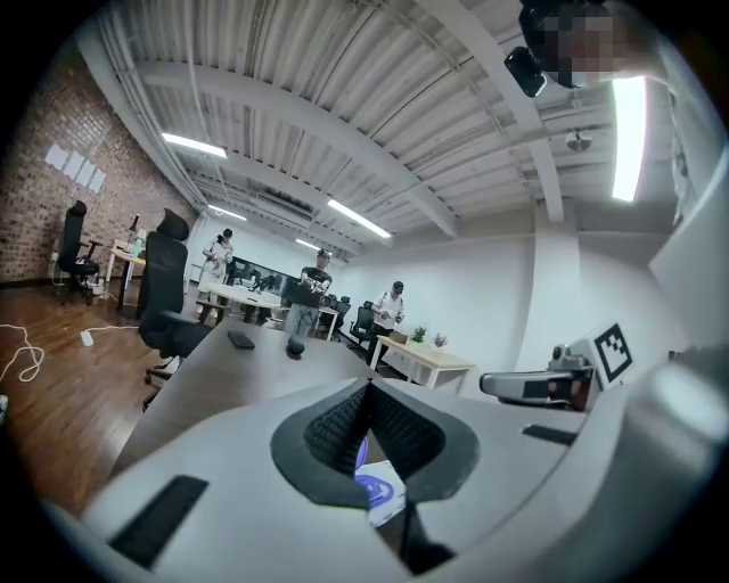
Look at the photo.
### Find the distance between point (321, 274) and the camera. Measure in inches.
81.5 inches.

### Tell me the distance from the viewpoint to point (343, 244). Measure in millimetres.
5178 millimetres.

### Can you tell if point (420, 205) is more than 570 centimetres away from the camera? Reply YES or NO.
NO.

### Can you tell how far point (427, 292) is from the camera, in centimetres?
300.9 centimetres.

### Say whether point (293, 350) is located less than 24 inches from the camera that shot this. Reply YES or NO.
NO.

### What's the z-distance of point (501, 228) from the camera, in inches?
82.9 inches.

